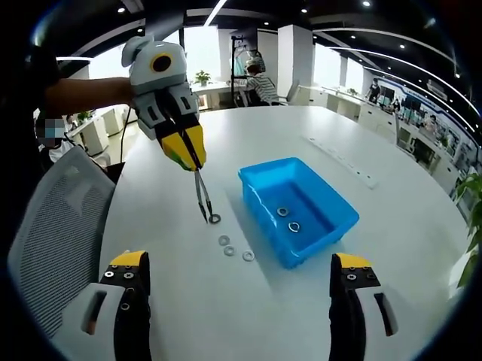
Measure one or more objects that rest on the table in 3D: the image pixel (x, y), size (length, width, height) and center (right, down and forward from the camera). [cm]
- blue plastic bin: [299, 213]; [17.0, 12.7, 5.3]; [8.2, 3.7, 22.9] cm

